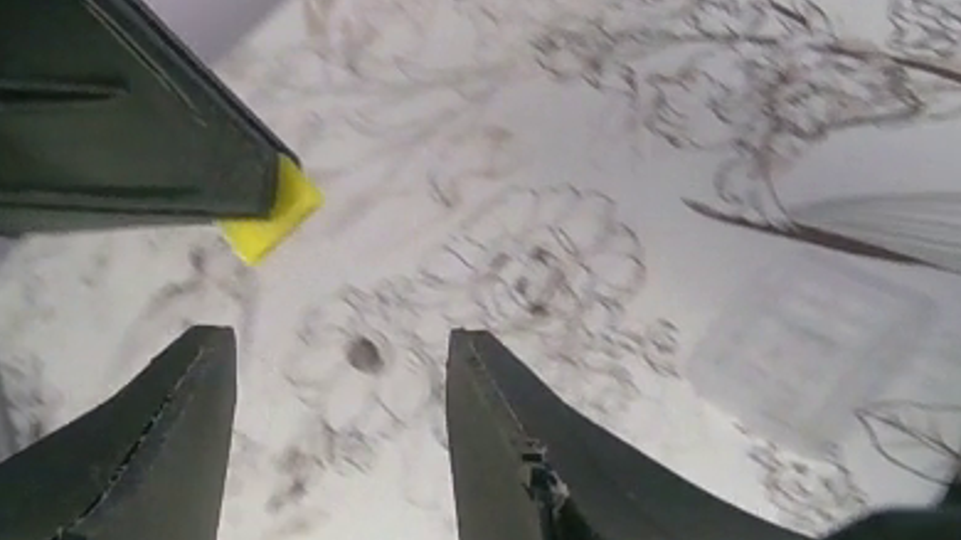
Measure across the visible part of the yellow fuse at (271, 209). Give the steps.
Physical size ≈ 1.9 cm
Edge pixels: (233, 247), (305, 176)
Apparent size = √((305 − 233)² + (247 − 176)²) = 101 px
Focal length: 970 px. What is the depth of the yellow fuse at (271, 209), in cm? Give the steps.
Distance from the camera = focal length × physical size / apparent size = 970 × 1.9 / 101 = 18.2 cm
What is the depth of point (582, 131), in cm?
46.4
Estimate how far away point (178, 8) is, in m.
0.713
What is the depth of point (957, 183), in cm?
34.6
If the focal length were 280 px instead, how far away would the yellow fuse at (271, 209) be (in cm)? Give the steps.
Distance from the camera = focal length × physical size / apparent size = 280 × 1.9 / 101 = 5.3 cm
